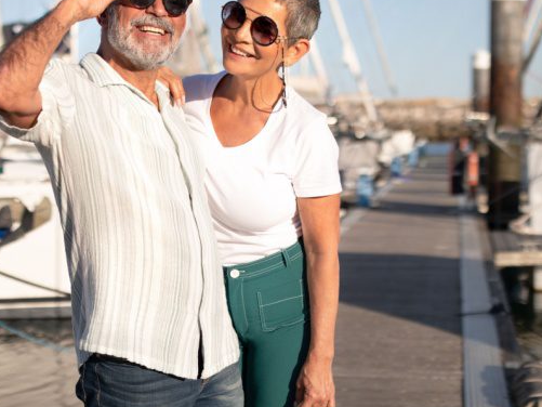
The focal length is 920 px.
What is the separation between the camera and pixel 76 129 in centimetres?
205

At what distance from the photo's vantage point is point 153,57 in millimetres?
2203

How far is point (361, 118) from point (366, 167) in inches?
488

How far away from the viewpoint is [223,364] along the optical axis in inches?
90.2

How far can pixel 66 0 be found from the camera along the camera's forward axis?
1.96 m

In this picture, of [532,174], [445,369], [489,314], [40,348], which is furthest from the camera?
[532,174]

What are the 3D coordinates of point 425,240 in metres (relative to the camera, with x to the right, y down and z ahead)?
(2.17, 0.52, 13.20)

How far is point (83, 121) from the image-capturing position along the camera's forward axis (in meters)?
2.06

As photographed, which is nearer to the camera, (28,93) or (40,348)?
(28,93)

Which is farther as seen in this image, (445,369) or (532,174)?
(532,174)

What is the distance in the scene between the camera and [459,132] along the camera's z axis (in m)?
70.8

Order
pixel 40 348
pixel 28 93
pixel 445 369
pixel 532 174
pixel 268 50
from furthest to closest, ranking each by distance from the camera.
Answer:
pixel 532 174 → pixel 40 348 → pixel 445 369 → pixel 268 50 → pixel 28 93

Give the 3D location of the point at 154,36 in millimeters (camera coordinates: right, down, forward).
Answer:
(-281, -403, 2199)

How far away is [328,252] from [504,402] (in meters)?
3.24

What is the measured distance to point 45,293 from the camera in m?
9.80

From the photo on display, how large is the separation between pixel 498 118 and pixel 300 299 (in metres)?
12.0

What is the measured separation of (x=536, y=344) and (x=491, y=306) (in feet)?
7.04

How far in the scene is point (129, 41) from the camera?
2.19 metres

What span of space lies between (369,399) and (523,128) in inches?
355

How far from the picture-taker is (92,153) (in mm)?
2061

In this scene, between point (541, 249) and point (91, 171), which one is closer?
point (91, 171)

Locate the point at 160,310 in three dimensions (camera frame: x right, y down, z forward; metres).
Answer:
(-0.26, 0.25, 2.13)

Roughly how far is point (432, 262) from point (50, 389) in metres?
4.92
